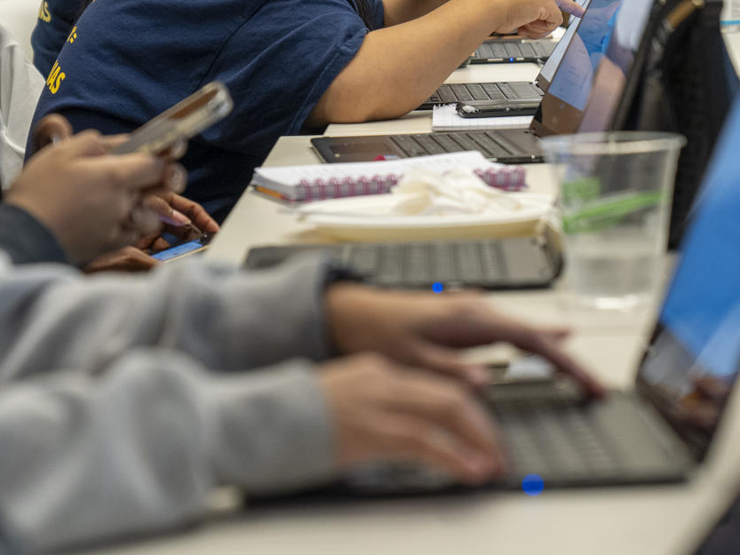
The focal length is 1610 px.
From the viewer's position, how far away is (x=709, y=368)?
95 centimetres

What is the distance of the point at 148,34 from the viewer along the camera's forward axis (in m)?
2.31

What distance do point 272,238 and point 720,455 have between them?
0.73m

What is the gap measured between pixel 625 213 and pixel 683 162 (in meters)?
0.18

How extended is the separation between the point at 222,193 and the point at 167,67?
20 cm

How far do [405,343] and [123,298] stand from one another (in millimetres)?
204

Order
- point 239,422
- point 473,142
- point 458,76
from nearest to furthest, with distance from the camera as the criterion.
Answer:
point 239,422
point 473,142
point 458,76

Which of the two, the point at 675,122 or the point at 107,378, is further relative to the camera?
the point at 675,122

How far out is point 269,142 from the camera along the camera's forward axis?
7.64ft

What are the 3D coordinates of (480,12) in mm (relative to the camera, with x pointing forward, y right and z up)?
(2429, 166, 400)

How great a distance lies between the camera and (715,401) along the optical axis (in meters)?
0.94

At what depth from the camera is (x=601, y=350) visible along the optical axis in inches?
46.7

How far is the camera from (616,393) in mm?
1063

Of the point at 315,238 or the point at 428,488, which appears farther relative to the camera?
the point at 315,238

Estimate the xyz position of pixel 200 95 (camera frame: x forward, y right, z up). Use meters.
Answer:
(1.59, -0.17, 0.18)

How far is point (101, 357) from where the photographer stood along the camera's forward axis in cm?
106

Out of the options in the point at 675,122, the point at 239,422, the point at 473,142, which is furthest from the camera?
the point at 473,142

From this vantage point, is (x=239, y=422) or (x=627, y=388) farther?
(x=627, y=388)

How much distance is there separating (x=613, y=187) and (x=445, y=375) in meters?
0.31

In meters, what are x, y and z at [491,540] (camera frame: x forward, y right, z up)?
(0.83, 0.06, -0.14)

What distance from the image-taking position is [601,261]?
130cm

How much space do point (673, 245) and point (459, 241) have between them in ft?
0.73

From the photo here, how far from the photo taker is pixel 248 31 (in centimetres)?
230
